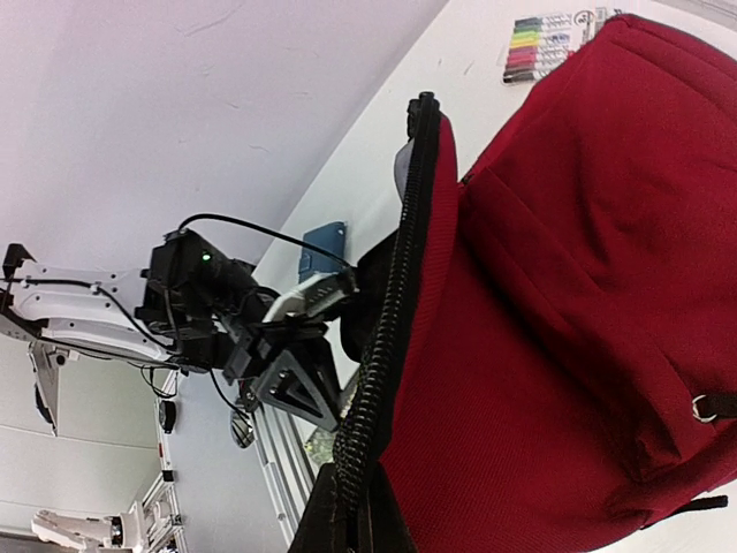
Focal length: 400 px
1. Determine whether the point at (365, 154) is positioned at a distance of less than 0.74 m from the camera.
yep
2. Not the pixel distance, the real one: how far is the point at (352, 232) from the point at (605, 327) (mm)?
410
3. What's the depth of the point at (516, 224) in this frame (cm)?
21
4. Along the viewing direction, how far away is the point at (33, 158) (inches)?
18
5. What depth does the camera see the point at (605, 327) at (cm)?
17
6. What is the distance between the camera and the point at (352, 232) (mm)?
549
